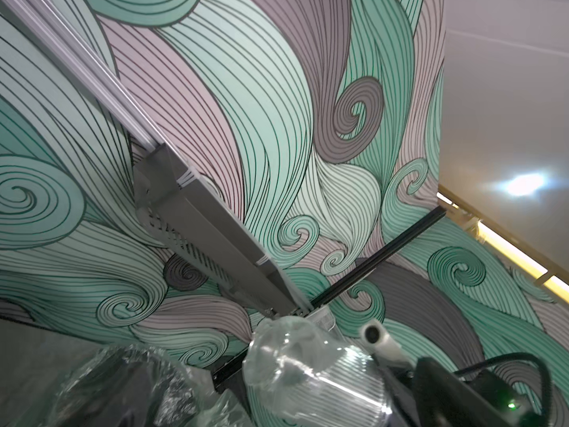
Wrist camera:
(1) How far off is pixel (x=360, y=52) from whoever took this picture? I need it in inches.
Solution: ~18.8 inches.
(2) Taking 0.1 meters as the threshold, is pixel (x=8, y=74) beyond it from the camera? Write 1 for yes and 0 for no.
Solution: 1
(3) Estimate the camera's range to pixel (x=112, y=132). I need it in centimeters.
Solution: ~37.6 centimeters.
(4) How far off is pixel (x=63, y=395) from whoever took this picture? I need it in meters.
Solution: ~0.213 meters.
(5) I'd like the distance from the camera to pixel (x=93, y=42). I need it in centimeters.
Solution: ~31.5 centimeters.
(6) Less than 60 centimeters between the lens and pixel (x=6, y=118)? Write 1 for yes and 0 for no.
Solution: 1
